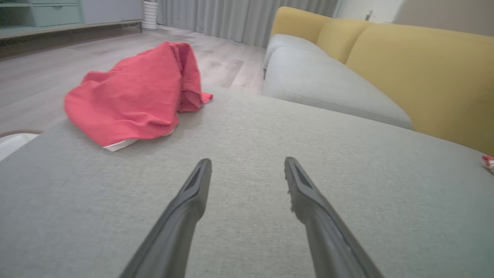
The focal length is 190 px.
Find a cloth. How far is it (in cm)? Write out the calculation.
Position in the image: (124, 104)
Endpoints: (75, 124), (199, 74)
Apparent size = sqrt((199 - 75)^2 + (124 - 74)^2) = 134 px
Physical size: about 18.3 cm
Depth = focal length * physical size / apparent size = 190 * 18.3 / 134 = 25.9 cm
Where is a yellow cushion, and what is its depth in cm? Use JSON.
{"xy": [342, 31], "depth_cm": 171.8}
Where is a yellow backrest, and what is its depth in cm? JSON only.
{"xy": [427, 65], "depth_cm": 74.8}
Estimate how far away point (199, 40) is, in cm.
291.3
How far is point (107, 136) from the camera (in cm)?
23.2
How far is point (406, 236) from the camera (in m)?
0.212
